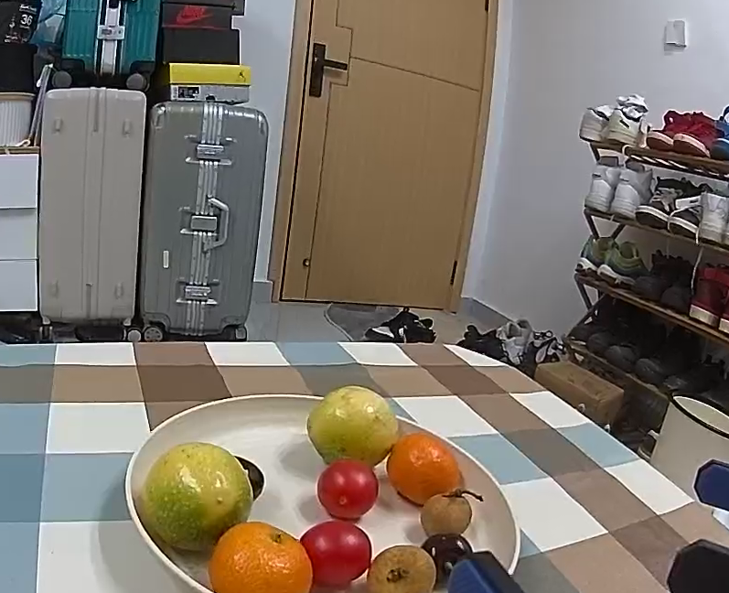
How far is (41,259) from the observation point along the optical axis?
1857mm

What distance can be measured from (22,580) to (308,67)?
2.719 metres

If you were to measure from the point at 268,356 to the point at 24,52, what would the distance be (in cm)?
189.6

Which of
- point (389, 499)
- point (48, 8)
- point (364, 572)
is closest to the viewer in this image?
point (364, 572)

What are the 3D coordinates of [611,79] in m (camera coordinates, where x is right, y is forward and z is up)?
(1.147, 2.217, 0.978)

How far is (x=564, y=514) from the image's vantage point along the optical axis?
387 millimetres

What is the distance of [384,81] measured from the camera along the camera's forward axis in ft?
9.172

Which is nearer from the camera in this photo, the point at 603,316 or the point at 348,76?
the point at 603,316

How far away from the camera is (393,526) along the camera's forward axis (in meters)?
0.330

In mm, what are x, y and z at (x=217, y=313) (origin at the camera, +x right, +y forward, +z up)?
(-566, 2125, -62)

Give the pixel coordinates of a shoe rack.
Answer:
[687,227]

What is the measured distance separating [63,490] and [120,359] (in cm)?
22.1

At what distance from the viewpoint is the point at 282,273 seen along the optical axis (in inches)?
114.51

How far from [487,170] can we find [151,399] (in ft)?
9.781

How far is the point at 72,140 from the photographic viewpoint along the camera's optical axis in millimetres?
1788

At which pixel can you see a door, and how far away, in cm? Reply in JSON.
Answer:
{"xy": [399, 90], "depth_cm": 283.4}

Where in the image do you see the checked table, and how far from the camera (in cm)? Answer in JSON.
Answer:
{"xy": [10, 474], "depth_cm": 29.1}

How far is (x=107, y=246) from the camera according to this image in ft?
6.398

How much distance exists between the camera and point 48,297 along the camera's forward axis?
1.903m

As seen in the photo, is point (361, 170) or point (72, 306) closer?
point (72, 306)

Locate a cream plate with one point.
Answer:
[491,540]
